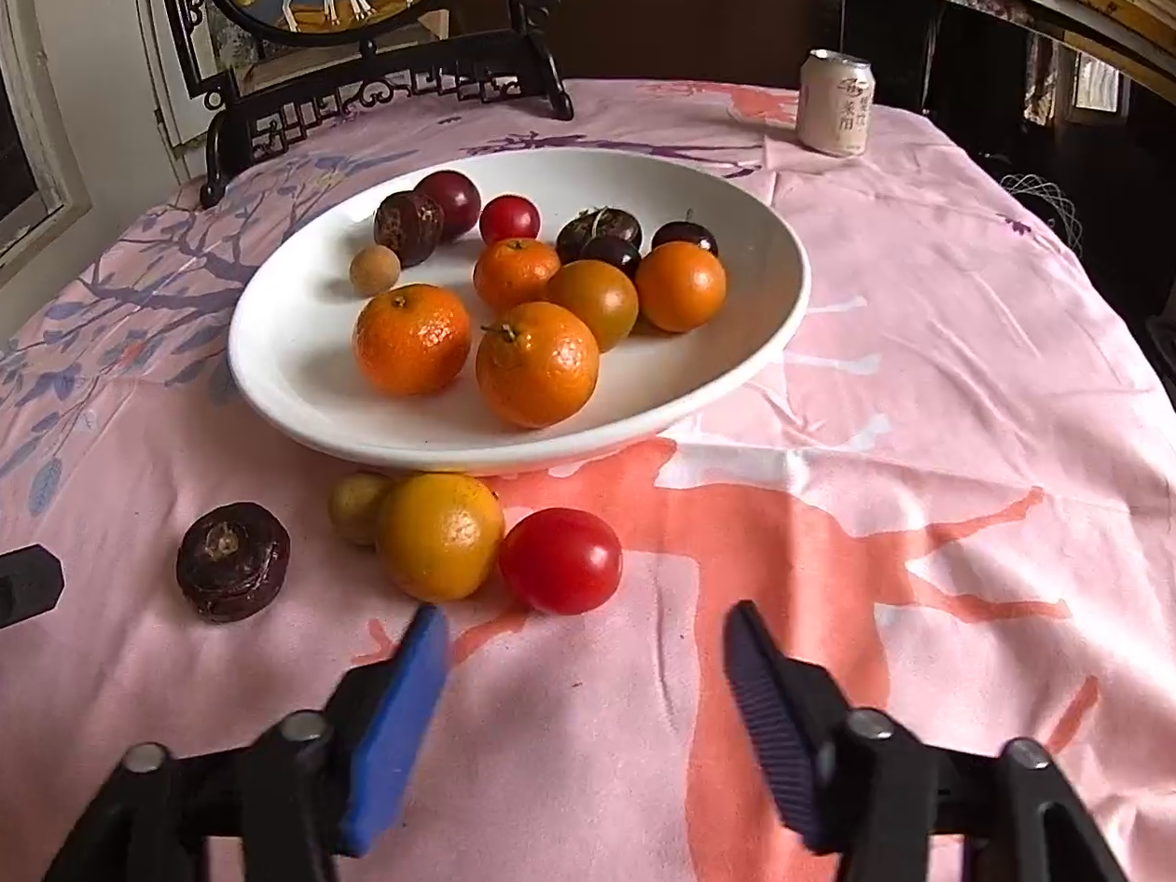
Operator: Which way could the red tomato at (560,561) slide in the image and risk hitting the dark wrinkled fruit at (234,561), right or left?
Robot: left
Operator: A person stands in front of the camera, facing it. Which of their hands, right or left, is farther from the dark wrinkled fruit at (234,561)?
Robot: left
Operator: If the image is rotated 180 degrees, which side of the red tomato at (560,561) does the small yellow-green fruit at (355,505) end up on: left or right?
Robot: right
